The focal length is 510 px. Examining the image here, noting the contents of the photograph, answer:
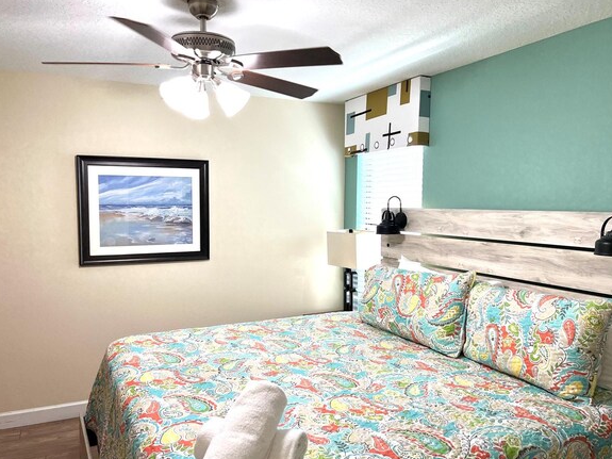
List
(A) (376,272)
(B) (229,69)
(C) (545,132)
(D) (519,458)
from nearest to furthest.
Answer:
(D) (519,458) < (B) (229,69) < (C) (545,132) < (A) (376,272)

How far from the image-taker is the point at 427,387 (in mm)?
2177

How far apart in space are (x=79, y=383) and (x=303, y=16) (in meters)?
2.96

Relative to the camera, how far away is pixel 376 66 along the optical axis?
129 inches

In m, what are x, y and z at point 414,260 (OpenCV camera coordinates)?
(0.75, 0.21, 3.49)

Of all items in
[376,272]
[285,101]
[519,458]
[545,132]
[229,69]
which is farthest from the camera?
[285,101]

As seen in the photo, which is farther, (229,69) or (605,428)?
(229,69)

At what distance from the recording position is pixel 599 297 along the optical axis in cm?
237

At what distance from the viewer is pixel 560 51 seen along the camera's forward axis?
263 centimetres

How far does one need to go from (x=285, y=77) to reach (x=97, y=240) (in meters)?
1.76

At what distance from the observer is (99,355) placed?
3686 mm

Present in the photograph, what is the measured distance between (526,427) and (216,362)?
140cm

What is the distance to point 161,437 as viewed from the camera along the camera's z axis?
1736mm

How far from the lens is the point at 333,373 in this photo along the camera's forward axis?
2.35 meters

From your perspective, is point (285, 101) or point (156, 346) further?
point (285, 101)

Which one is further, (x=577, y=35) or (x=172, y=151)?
(x=172, y=151)

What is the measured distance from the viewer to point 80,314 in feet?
11.8

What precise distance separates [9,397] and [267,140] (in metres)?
2.67

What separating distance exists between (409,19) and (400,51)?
1.69ft

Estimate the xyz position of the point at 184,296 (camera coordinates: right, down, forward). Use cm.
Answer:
(-95, 52, 393)

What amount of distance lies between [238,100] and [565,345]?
5.83ft

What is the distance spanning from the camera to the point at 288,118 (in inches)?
167

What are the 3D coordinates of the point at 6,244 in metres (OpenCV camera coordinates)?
(-2.01, 0.10, 3.39)
